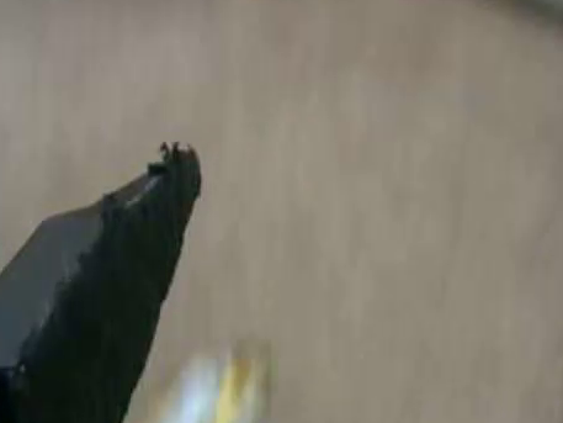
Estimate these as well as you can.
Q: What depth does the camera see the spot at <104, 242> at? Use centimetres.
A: 9.6cm.
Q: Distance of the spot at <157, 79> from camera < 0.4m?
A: No.
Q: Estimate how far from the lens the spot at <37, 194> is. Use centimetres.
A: 73.7cm.
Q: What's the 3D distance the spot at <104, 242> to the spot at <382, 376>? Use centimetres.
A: 54.8cm.
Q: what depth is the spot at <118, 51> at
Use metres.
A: 0.931m.
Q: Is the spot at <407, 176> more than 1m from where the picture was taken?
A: No.
